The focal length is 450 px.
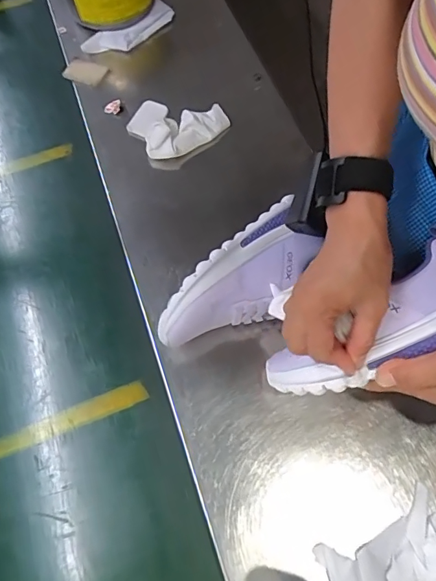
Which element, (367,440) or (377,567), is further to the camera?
(367,440)

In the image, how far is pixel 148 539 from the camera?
0.450 m

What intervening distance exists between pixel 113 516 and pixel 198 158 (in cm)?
41.8

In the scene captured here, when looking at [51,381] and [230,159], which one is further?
[230,159]

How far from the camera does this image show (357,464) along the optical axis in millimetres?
442

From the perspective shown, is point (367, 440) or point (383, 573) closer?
point (383, 573)

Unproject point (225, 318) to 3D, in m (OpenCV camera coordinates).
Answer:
(0.008, 0.026, 0.443)

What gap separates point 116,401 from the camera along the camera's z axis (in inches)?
19.24

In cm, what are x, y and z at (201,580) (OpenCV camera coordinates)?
(-1.4, 26.3, 43.8)

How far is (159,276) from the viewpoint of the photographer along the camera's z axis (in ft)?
1.666

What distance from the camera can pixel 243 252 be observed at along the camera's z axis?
43.0cm

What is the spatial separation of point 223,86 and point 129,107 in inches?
5.46

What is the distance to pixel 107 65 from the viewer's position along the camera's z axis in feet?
2.055

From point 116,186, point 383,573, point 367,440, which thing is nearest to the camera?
point 383,573

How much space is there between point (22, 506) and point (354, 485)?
1.051 ft

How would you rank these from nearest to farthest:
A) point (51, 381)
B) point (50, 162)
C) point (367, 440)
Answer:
1. point (367, 440)
2. point (51, 381)
3. point (50, 162)

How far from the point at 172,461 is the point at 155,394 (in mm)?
69

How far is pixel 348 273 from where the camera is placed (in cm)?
31.2

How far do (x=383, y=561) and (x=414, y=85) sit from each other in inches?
15.25

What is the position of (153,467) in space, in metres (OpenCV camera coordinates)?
(-0.063, 0.175, 0.470)

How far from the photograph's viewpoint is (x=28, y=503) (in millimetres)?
463

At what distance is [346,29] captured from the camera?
0.314m

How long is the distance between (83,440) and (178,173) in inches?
13.17
